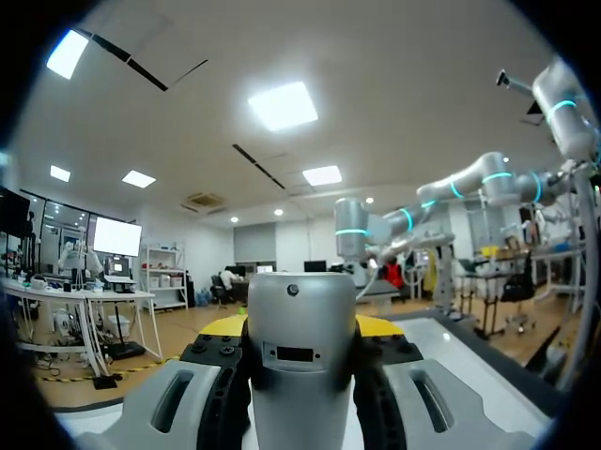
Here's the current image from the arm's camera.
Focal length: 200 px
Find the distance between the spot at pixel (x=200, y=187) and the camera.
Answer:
The spot at pixel (x=200, y=187) sits 344.8 cm from the camera.
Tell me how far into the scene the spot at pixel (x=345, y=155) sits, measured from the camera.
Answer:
Along the camera's viewing axis, the spot at pixel (x=345, y=155) is 287.4 cm out.
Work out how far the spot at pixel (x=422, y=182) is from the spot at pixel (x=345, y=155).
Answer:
A straight line from the spot at pixel (x=422, y=182) to the spot at pixel (x=345, y=155) would be 207.5 cm long.
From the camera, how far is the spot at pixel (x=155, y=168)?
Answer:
In this image, the depth of the spot at pixel (x=155, y=168) is roughly 249.7 cm.
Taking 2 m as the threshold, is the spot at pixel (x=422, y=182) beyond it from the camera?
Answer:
Yes
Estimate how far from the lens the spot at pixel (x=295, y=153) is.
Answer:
From where the picture was taken, the spot at pixel (x=295, y=153) is about 278.7 cm away.
